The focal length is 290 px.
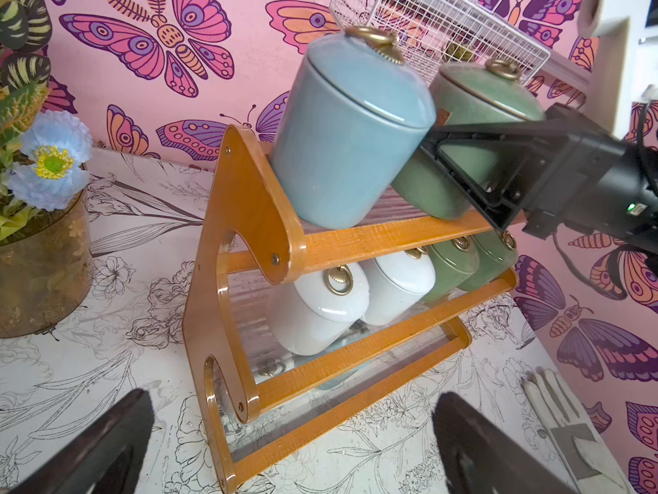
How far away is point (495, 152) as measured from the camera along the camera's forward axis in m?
0.216

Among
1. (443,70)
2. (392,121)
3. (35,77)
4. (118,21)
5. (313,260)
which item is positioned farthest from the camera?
(118,21)

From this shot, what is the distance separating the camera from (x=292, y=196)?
167mm

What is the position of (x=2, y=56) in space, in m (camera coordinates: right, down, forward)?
(-0.324, -0.178, 0.249)

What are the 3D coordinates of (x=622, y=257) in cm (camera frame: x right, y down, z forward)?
(60.9, 1.9, 69.1)

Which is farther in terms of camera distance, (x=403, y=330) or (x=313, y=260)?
(x=403, y=330)

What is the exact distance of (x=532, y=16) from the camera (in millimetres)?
563

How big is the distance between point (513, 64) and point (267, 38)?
0.383 metres

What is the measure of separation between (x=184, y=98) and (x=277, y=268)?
0.477 meters

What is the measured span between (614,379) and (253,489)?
2.513 ft

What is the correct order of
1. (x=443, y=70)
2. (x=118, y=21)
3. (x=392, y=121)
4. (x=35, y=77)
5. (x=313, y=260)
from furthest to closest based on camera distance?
(x=118, y=21)
(x=35, y=77)
(x=443, y=70)
(x=313, y=260)
(x=392, y=121)

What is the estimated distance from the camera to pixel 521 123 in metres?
0.197

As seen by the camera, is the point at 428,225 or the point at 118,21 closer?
the point at 428,225

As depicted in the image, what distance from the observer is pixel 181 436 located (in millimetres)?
321

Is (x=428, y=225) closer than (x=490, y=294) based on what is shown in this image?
Yes

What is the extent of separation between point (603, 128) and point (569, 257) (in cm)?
69.9

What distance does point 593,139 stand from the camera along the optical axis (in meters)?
0.183

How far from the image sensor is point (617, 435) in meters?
0.681

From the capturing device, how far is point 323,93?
133mm

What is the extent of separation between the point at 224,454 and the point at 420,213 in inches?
11.80

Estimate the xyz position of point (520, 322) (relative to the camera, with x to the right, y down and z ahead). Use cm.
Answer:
(45.9, 17.1, 77.4)

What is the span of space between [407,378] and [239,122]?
1.728 feet

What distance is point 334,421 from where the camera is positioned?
1.313 feet
